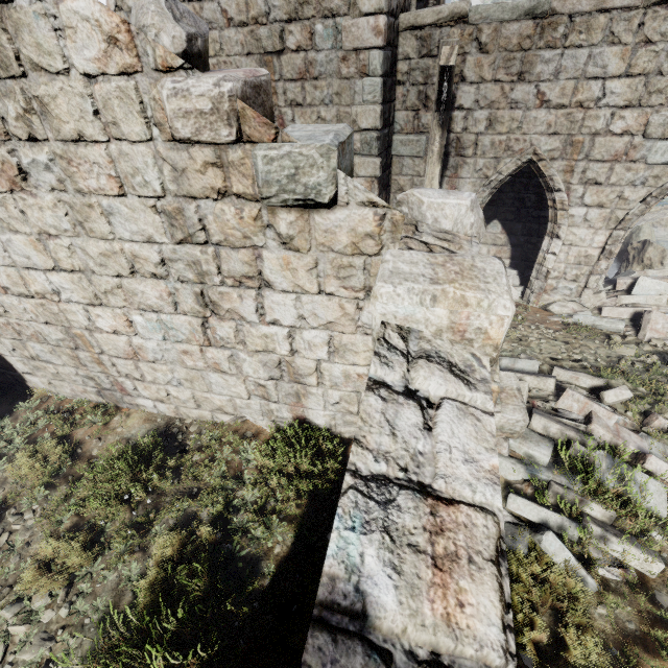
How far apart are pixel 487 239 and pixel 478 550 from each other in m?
11.3

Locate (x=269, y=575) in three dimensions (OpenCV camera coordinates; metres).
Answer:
(-0.71, 2.65, 3.67)

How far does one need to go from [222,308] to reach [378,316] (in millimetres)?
2574

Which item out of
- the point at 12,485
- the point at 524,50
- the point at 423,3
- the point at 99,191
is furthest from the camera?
the point at 423,3

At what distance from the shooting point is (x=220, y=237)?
338 cm

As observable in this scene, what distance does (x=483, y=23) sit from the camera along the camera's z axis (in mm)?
5773

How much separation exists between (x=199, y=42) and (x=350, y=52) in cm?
424

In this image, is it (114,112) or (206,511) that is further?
(206,511)

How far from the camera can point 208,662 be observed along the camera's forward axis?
125 inches

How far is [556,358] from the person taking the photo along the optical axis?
19.4ft

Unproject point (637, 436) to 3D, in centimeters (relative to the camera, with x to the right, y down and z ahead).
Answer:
(393, 133, 433)

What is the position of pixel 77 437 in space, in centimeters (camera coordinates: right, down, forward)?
(-430, 174, 561)

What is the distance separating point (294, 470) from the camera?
4.64m

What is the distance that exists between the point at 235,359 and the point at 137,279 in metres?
1.51

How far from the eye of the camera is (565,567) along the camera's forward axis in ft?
10.9

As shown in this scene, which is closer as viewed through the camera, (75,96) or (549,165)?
(75,96)

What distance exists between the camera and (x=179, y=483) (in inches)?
185

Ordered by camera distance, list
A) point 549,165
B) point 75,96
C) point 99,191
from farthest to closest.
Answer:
1. point 549,165
2. point 99,191
3. point 75,96

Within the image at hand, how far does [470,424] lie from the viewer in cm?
157

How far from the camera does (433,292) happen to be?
1856 mm

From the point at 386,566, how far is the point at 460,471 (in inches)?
19.3

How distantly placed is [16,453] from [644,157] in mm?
11765
